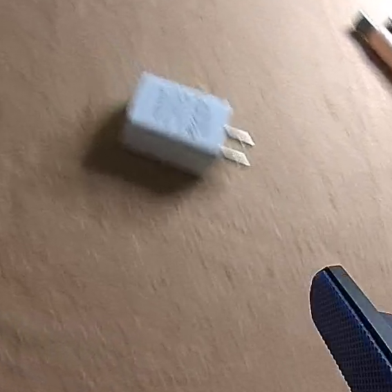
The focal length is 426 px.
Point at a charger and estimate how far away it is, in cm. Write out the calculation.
Location: (177, 133)
Endpoints: (176, 166), (204, 92)
Span in pixels = sqrt((204 - 176)^2 + (166 - 92)^2) = 79 px
Physical span: about 3.8 cm
Depth = focal length * physical span / span in pixels = 426 * 3.8 / 79 = 20.5 cm
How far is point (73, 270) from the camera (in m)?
0.175
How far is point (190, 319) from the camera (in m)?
0.174
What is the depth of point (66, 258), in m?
0.177
